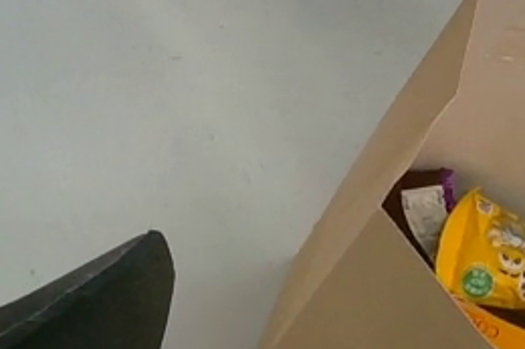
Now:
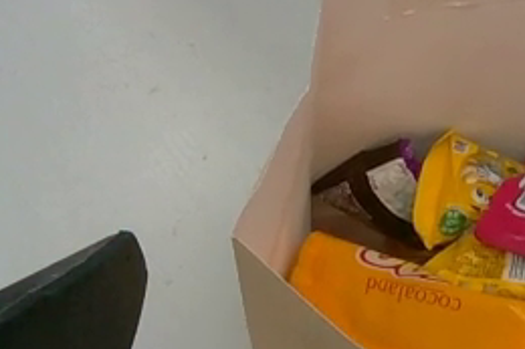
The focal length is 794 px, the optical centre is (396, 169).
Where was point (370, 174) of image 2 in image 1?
[405, 193]
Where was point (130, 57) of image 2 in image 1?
[158, 20]
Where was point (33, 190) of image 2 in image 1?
[31, 122]
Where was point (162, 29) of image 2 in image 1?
[196, 3]
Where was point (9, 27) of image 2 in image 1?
out of view
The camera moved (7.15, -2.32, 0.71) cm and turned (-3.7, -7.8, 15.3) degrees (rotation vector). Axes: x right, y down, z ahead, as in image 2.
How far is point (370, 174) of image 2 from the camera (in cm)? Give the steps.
In image 1: (405, 193)
Lens distortion: small
With the camera's turn undone = (405, 193) rotated by (3.7, 7.8, -15.3) degrees = (512, 124)
Parallax in x = 512 - 370 = 142 px
Pixels from centre = 512 - 396 = 116 px
Depth = (focal length · move right - pixels from centre · move ahead) / parallax = (794 · 7.15 - 116 · 0.71) / 142 = (5677.1 - 82.36) / 142 = 5594.74 / 142 = 39.4 cm
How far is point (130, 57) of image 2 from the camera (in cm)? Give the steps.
In image 1: (158, 20)
Lens distortion: small
With the camera's turn undone = (158, 20) rotated by (3.7, 7.8, -15.3) degrees = (232, 26)
Parallax in x = 232 - 130 = 102 px
Pixels from centre = 232 - 396 = -164 px
Depth = (focal length · move right - pixels from centre · move ahead) / parallax = (794 · 7.15 - (-164) · 0.71) / 102 = (5677.1 - (-116.44)) / 102 = 5793.54 / 102 = 56.8 cm
